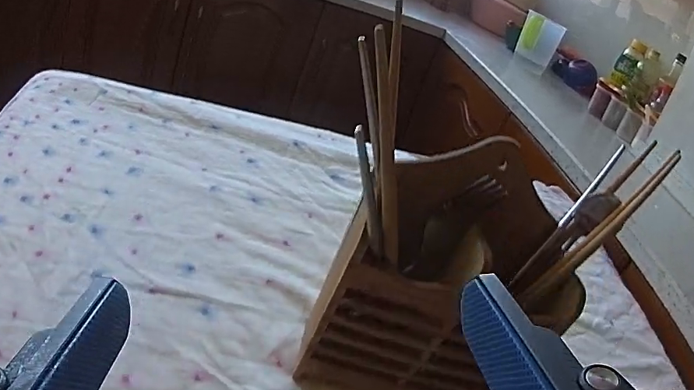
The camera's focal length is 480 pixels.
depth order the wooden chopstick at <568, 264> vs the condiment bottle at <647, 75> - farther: the condiment bottle
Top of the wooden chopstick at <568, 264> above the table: 0.165 meters
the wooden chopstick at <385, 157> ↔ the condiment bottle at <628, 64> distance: 1.299 meters
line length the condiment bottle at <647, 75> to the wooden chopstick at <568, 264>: 1.167 meters
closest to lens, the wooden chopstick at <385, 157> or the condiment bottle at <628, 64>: the wooden chopstick
